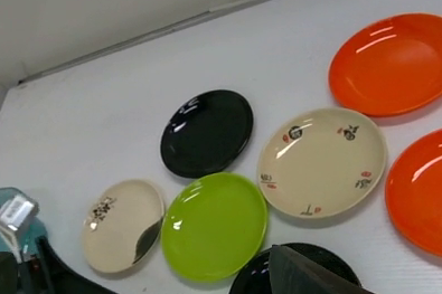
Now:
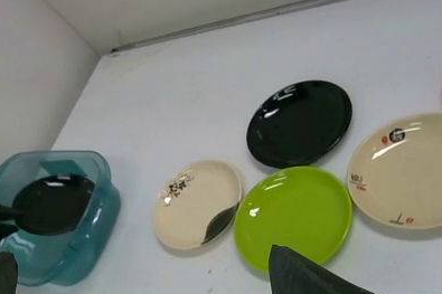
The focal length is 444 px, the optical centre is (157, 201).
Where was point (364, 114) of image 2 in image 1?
[263, 116]
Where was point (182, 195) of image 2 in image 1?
[108, 217]
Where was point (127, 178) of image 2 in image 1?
[50, 209]
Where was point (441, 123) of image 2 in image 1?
[330, 117]
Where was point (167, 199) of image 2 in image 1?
[93, 224]
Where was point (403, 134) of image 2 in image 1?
[300, 131]
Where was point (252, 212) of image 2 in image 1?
[176, 225]
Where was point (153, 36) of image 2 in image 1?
[57, 64]
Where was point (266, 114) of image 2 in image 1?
[176, 128]
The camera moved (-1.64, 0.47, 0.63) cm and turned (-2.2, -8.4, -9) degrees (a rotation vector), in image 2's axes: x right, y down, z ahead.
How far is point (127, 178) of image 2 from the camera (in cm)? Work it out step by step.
Match in image 1: (50, 209)
Lens distortion: small
Without the rotation = (50, 209) rotated by (2.2, 8.4, 9) degrees = (118, 181)
Parallax in x = 118 - 127 = -9 px, too small to triangulate
Depth by eye ≈ 79.8 cm
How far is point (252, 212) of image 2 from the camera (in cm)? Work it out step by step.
Match in image 1: (176, 225)
Lens distortion: small
Without the rotation = (176, 225) rotated by (2.2, 8.4, 9) degrees = (239, 216)
Parallax in x = 239 - 252 = -13 px
Pixels from centre = 239 - 157 = 82 px
Depth = (focal length * move right - pixels from centre * move ahead) / parallax = (444 * (-1.64) - 82 * 0.63) / (-13) = (-728.16 - 51.66) / (-13) = -779.82 / (-13) = 60.0 cm
